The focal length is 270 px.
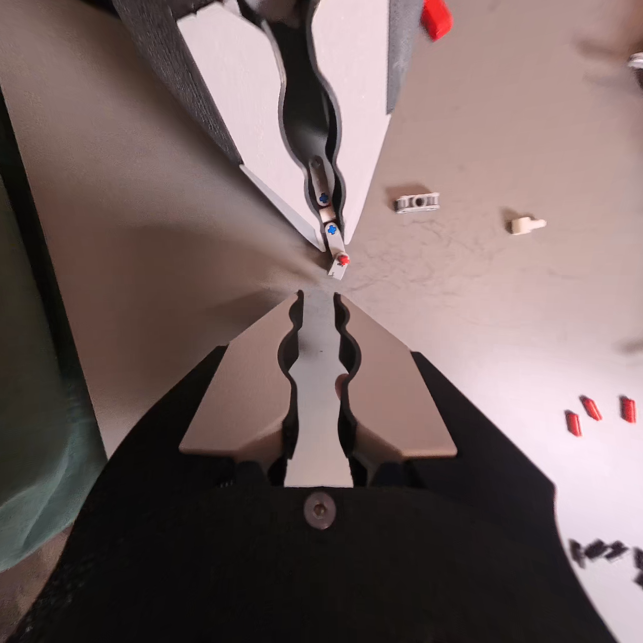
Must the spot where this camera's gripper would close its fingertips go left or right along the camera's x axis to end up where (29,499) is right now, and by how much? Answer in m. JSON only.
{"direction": "left", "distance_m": 0.174}

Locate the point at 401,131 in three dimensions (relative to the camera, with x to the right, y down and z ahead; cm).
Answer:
(4.5, -10.7, 15.2)

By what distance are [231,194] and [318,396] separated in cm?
13.6

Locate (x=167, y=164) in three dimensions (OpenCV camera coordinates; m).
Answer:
(-0.091, -0.093, 0.159)

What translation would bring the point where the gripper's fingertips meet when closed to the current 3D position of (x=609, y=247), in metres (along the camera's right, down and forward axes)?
(0.167, -0.029, 0.004)

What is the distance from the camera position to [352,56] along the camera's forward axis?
0.091 metres

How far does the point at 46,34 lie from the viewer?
0.151m

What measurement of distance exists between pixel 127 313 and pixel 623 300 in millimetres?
305

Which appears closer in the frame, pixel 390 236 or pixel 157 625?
pixel 157 625

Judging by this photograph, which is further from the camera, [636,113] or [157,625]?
[636,113]

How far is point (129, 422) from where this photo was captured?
0.184 m

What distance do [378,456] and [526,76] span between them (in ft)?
0.676

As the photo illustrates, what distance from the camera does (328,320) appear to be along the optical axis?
0.557 feet

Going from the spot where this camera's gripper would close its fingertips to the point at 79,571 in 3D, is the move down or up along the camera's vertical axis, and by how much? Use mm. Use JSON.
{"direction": "down", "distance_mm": 56}

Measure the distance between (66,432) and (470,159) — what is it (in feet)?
0.961

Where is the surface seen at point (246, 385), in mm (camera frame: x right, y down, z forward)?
(-22, 19, 80)

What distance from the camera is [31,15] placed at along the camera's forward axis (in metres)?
0.149

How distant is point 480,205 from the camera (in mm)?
156

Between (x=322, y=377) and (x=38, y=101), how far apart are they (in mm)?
233

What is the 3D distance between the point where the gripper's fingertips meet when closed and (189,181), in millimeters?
105

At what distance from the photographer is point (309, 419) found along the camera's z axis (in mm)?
180

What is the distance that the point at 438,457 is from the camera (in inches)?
2.46

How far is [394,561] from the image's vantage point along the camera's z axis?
44 mm

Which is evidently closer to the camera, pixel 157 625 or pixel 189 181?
pixel 157 625

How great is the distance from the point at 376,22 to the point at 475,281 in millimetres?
129
